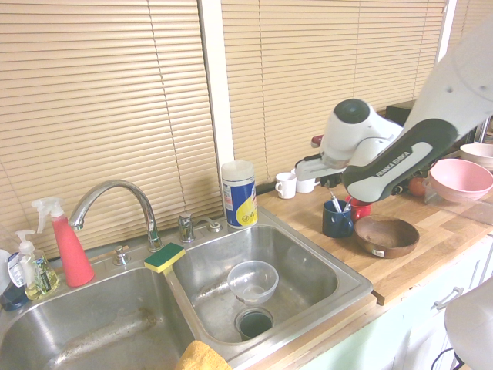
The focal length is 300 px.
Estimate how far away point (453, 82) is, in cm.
41.3
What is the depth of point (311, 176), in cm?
80.4
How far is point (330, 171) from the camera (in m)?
0.799
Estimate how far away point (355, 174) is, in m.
0.592
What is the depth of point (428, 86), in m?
0.453
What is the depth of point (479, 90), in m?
0.394
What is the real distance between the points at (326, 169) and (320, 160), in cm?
3.8
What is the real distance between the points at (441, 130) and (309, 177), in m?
0.389
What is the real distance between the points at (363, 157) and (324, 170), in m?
0.187
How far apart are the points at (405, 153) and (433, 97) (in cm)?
9.3
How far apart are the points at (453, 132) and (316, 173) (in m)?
0.376
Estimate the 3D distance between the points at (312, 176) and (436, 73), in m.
0.398
